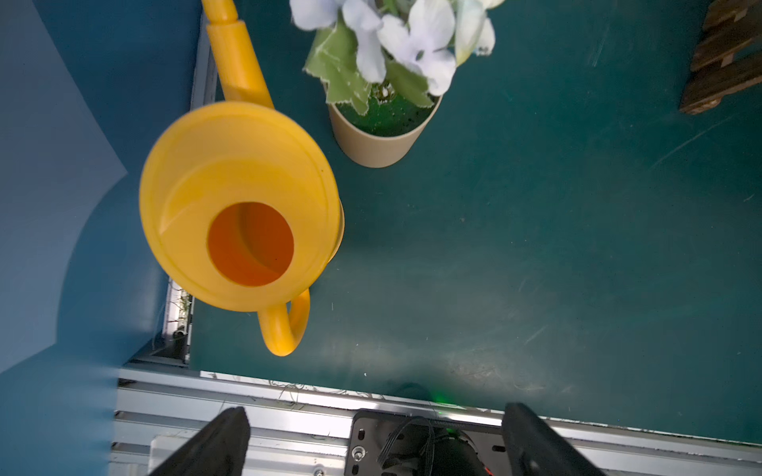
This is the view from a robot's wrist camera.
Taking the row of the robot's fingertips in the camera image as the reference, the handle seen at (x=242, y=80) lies above it.
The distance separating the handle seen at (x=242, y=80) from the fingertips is 14.4 centimeters.
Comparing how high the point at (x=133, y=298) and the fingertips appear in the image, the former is higher.
